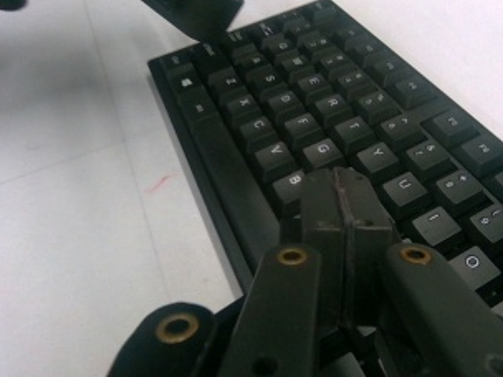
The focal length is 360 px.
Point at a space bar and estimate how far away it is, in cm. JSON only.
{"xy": [252, 217], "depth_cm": 14.2}
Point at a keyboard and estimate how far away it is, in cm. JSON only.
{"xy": [295, 100], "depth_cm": 17.7}
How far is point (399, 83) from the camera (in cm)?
18.0
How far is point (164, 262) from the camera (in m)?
0.152
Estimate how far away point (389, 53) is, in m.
0.197
